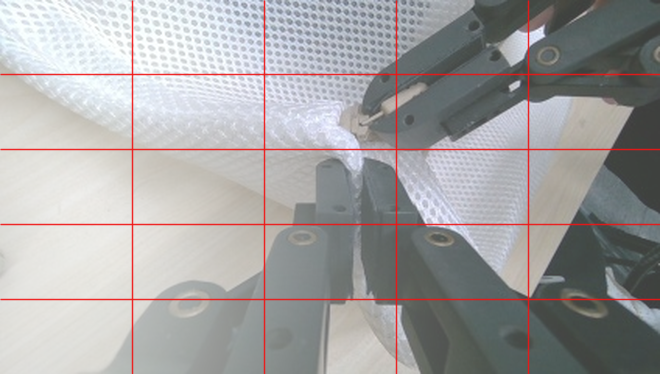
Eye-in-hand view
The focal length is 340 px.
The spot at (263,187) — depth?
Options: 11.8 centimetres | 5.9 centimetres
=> 11.8 centimetres
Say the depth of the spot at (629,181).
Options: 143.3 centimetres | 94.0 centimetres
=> 143.3 centimetres
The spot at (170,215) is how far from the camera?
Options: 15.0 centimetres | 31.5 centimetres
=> 15.0 centimetres
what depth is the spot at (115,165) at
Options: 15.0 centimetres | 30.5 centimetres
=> 15.0 centimetres
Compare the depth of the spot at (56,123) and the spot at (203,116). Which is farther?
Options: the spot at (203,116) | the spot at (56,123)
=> the spot at (56,123)
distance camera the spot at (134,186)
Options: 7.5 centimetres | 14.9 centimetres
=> 14.9 centimetres
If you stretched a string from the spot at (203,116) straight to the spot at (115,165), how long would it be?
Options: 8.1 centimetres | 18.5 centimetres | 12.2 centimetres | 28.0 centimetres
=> 8.1 centimetres
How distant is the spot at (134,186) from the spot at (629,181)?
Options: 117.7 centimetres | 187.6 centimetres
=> 187.6 centimetres
